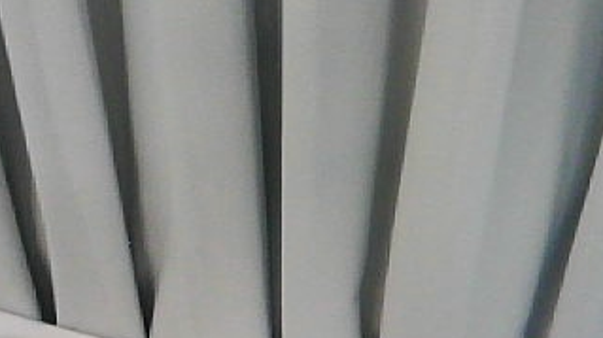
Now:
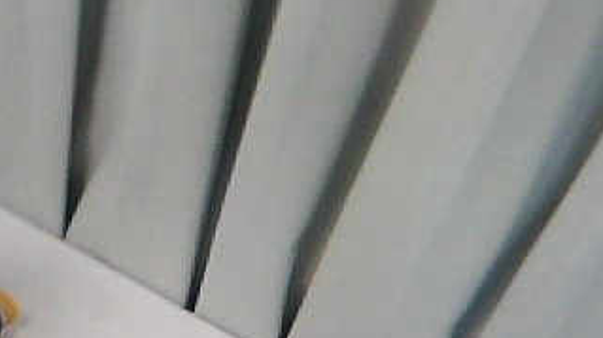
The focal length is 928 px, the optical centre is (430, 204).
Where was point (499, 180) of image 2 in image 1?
[526, 183]
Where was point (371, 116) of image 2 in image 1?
[392, 157]
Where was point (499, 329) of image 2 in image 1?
[568, 322]
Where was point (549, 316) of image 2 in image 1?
out of view
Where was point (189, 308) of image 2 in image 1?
out of view
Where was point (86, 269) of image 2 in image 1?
out of view
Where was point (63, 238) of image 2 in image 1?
out of view
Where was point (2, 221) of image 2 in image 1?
out of view
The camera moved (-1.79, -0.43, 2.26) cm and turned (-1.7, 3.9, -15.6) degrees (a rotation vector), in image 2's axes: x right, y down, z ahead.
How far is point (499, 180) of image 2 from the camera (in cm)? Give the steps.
Match in image 1: (526, 183)
Lens distortion: small
With the camera's turn undone = (526, 183) rotated by (1.7, -3.9, 15.6) degrees = (469, 174)
Parallax in x = 469 − 499 = -30 px
Pixels from centre = 469 − 430 = 39 px
Depth = (focal length × move right − pixels from centre × move ahead) ÷ parallax = (928 × (-1.79) − 39 × 2.26) ÷ (-30) = (-1661.12 − 88.14) ÷ (-30) = -1749.26 ÷ (-30) = 58.3 cm
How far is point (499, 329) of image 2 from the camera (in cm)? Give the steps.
Match in image 1: (568, 322)
Lens distortion: small
With the camera's turn undone = (568, 322) rotated by (1.7, -3.9, 15.6) degrees = (472, 318)
Parallax in x = 472 − 499 = -27 px
Pixels from centre = 472 − 430 = 42 px
Depth = (focal length × move right − pixels from centre × move ahead) ÷ parallax = (928 × (-1.79) − 42 × 2.26) ÷ (-27) = (-1661.12 − 94.92) ÷ (-27) = -1756.04 ÷ (-27) = 65.0 cm
